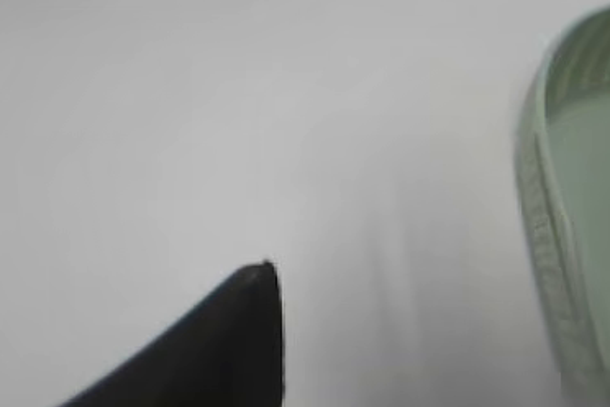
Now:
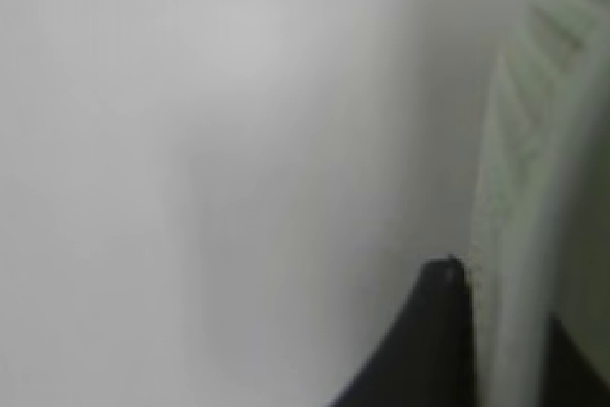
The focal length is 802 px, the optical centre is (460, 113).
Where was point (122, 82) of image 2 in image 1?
[303, 227]
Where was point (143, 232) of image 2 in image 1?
[319, 322]
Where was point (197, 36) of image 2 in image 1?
[344, 193]
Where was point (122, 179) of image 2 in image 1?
[305, 288]
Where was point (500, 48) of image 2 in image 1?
[517, 177]
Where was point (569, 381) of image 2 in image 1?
on the gripper
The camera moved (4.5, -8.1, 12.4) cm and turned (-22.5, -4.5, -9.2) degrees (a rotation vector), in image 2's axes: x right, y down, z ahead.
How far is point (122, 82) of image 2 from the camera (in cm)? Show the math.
Same point in image 1: (303, 227)
Lens distortion: small
Corrected for the turn = (303, 227) rotated by (22.5, 4.5, 9.2) degrees = (374, -114)
Disparity in x = 374 - 122 = 252 px
Pixels from centre = 374 - 460 = -86 px
Depth = (focal length * move right - pixels from centre * move ahead) / disparity = (802 * 4.5 - (-86) * 12.4) / 252 = (3609 - (-1066.4)) / 252 = 4675.4 / 252 = 18.6 cm
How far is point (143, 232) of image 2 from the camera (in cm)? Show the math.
Same point in image 1: (319, 322)
Lens distortion: small
Corrected for the turn = (319, 322) rotated by (22.5, 4.5, 9.2) degrees = (380, -17)
Disparity in y = -17 - 232 = -249 px
Pixels from centre = -17 - 113 = -130 px
Depth = (focal length * move down - pixels from centre * move ahead) / disparity = (802 * (-8.1) - (-130) * 12.4) / (-249) = (-6496.2 - (-1612)) / (-249) = -4884.2 / (-249) = 19.6 cm
